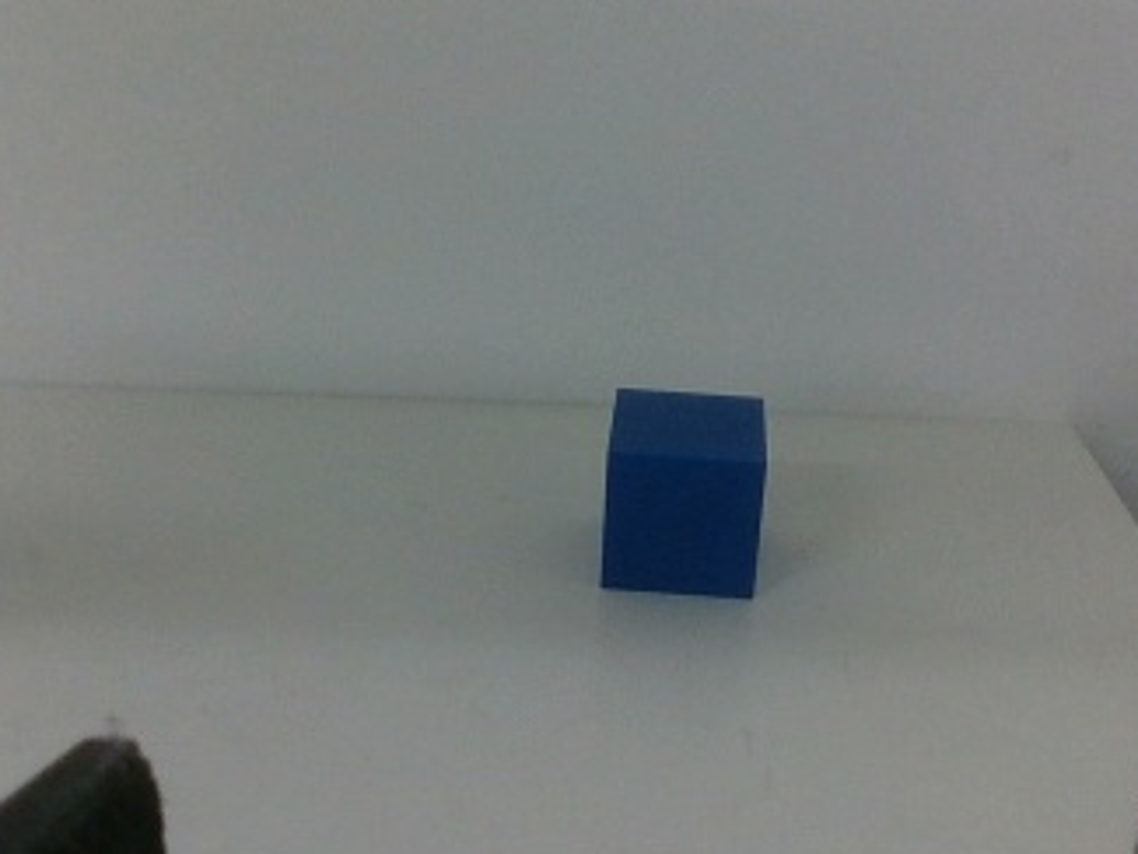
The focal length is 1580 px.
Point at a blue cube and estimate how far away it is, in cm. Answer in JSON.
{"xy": [681, 491], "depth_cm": 49.8}
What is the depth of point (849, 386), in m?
0.651
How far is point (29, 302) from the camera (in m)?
0.640
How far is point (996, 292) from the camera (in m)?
0.633
